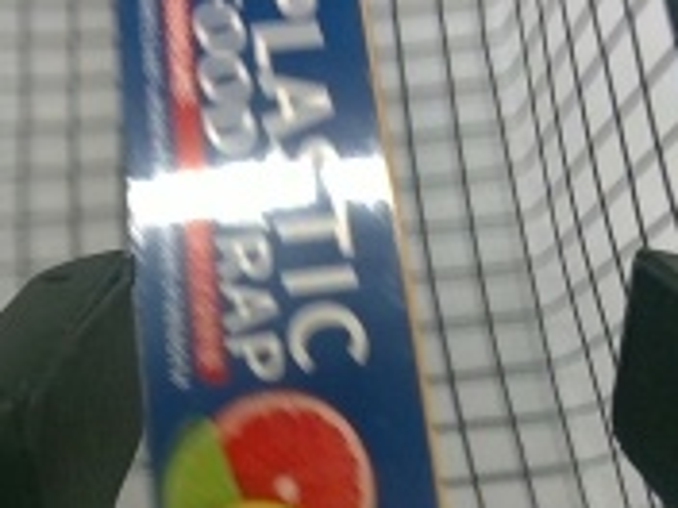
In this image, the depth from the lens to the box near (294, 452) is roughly twelve centimetres.
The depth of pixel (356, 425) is twelve centimetres.
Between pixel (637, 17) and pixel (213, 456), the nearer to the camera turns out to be pixel (213, 456).
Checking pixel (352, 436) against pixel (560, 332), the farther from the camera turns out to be pixel (560, 332).
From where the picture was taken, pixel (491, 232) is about twenty-two centimetres away.
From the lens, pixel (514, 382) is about twenty-one centimetres away.
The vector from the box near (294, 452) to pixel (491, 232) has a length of twelve centimetres.
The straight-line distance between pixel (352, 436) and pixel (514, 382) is ten centimetres.
